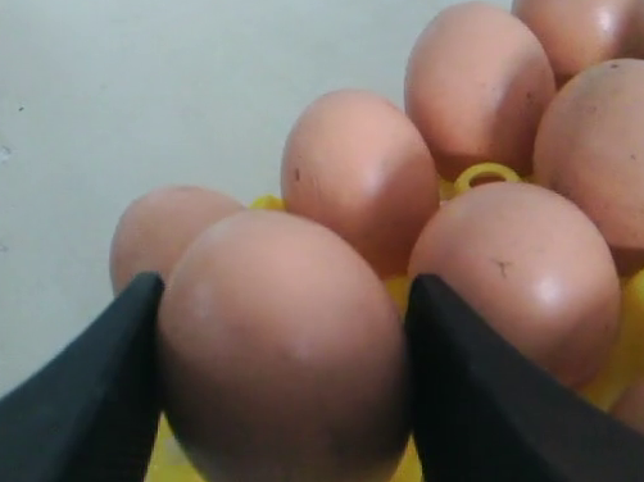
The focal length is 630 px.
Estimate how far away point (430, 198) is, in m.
0.16
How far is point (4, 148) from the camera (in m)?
0.34
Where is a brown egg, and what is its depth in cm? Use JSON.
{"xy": [282, 350], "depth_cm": 8.9}
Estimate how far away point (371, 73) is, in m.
0.30
